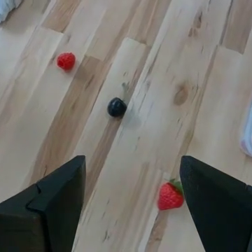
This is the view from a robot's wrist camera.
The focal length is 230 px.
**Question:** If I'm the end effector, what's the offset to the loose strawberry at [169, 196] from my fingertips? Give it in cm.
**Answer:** For the jaws to reach the loose strawberry at [169, 196], they need to travel 5 centimetres to the right, 11 centimetres down and 13 centimetres forward.

